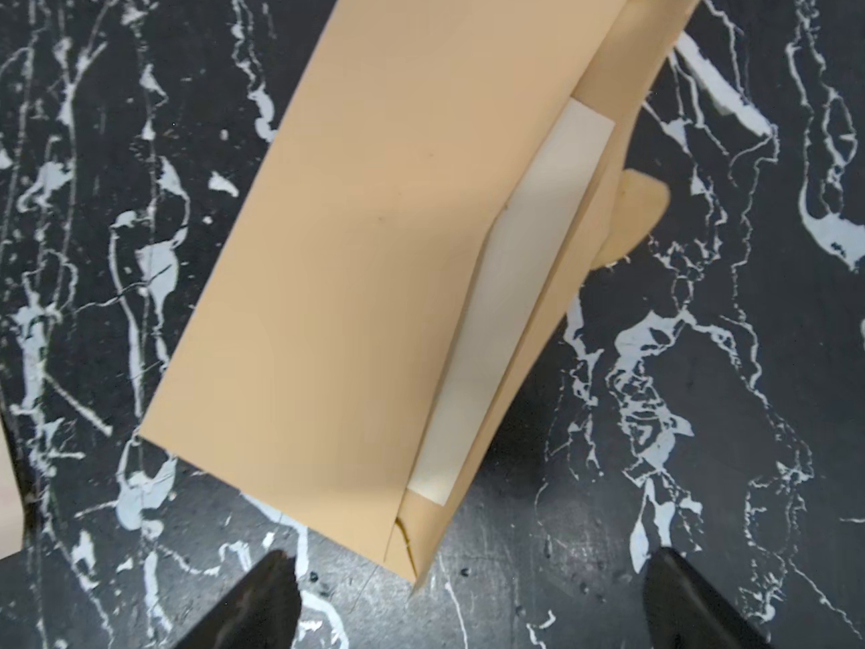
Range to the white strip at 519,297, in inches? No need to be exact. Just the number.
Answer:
6
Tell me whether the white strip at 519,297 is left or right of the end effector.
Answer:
right
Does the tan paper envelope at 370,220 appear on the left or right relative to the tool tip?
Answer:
left
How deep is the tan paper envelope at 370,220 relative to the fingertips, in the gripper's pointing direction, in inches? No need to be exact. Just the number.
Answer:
4
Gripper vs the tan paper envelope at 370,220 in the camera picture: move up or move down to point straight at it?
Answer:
up
